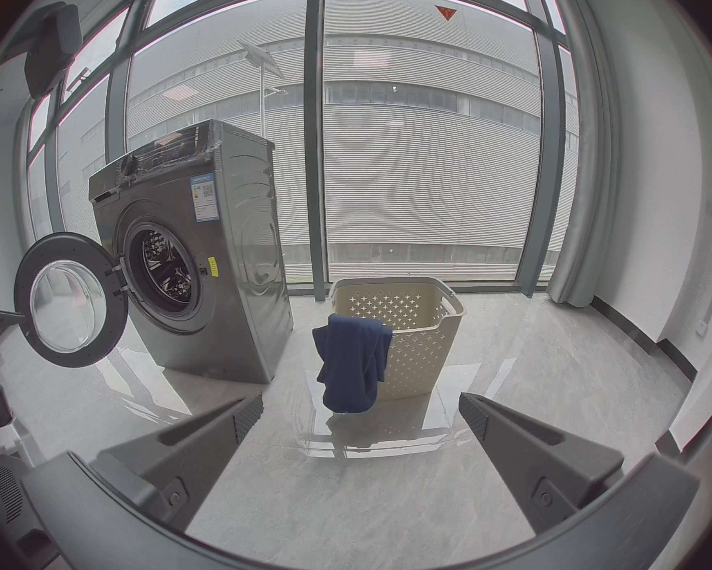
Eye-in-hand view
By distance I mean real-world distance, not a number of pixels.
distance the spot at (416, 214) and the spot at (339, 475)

about 126.8cm

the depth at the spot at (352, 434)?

about 55.9cm

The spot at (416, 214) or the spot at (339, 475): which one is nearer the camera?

the spot at (339, 475)

